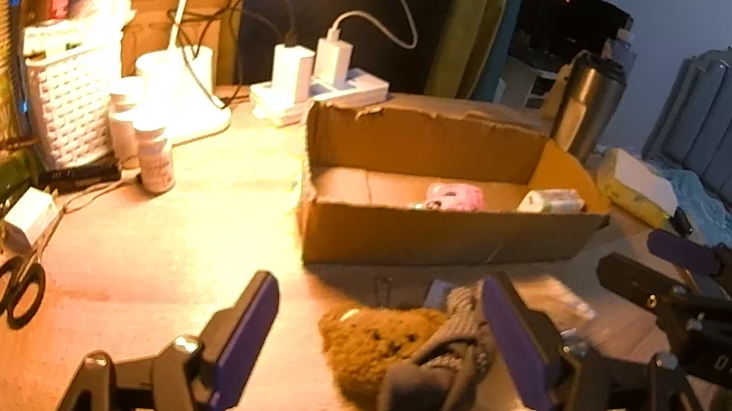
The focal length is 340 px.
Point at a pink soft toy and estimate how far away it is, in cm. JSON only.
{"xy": [455, 196], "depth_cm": 27.4}
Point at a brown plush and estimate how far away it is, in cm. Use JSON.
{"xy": [374, 345], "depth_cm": 16.3}
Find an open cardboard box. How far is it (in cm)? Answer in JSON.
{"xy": [447, 229], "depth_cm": 21.9}
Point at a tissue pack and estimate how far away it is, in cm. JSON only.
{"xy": [553, 199], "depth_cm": 27.0}
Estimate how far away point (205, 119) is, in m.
0.33
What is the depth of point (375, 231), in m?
0.21
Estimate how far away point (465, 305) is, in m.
0.18
